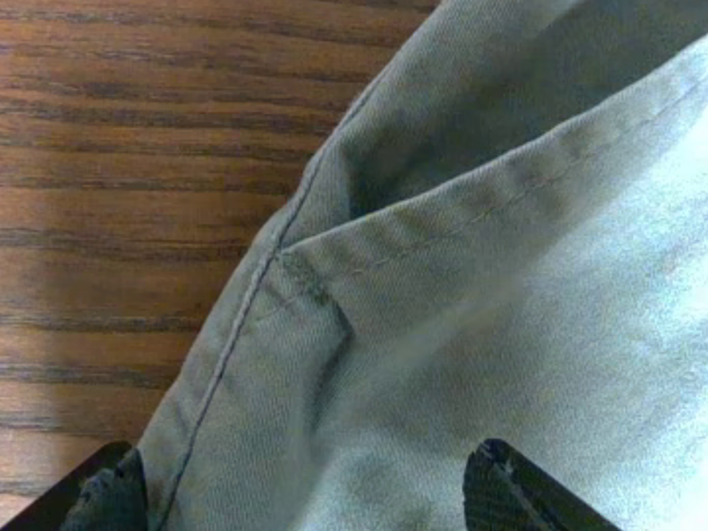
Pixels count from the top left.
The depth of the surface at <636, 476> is 4.4 inches.
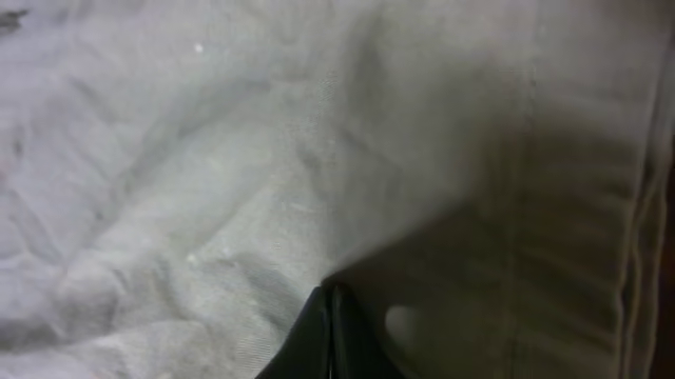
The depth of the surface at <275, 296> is 4.7 inches.
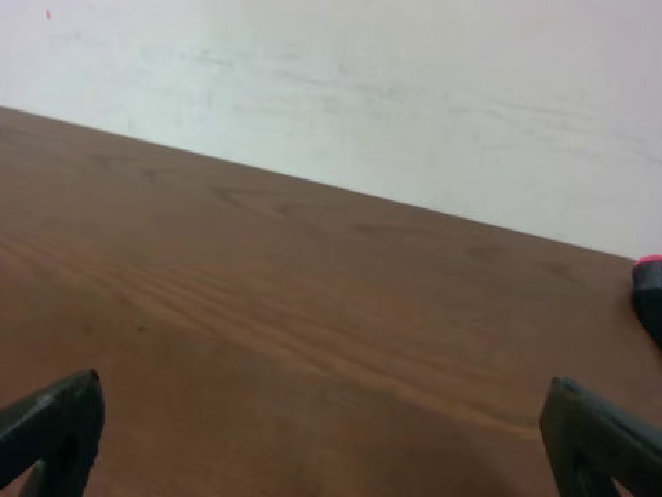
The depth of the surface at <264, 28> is 22.9 inches.
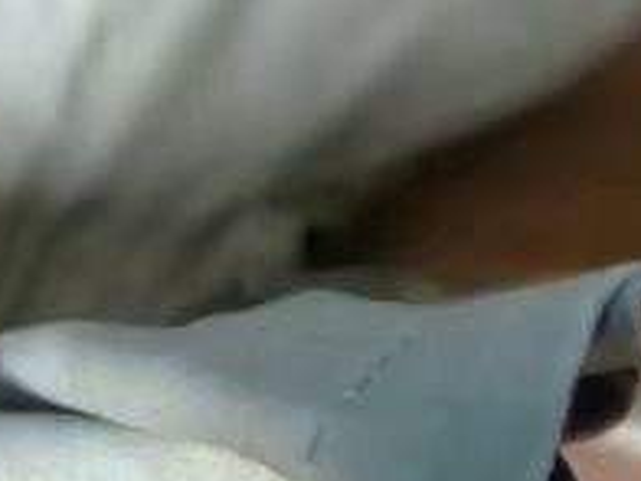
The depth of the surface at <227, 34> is 18.5 inches.
